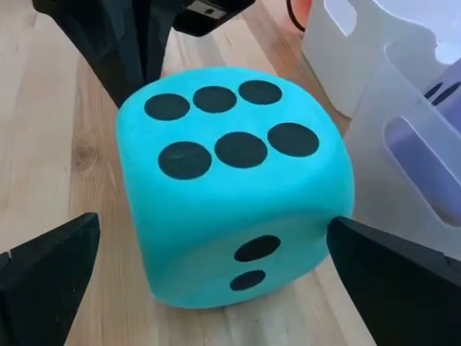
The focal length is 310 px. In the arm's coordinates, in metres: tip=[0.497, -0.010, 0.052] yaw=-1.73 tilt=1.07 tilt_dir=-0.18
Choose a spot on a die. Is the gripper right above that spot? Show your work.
Die: pixel (233, 183)
Where the gripper would land: (216, 227)
Error right in the image ≈ 0.002 m
Error up in the image ≈ 0.000 m
Image right, in the arm's axes = (cos(yaw), sin(yaw)) = (cos(-1.73), sin(-1.73)) = (-0.159, -0.987)
Image up, in the arm's axes = (-sin(yaw), cos(yaw)) = (0.987, -0.159)
Move = error right × image right + error up × image up = 0.002 × (-0.159, -0.987) + 0.000 × (0.987, -0.159) = (0.000, -0.002) m
Goal = tip + move = (0.497, -0.010) + (0.000, -0.002) = (0.497, -0.012) m
Distance to move = √(0.000² + (-0.002)²) = 0.002 m
Lined up (within 0.02 m)? 0.002 < 0.02, so yes
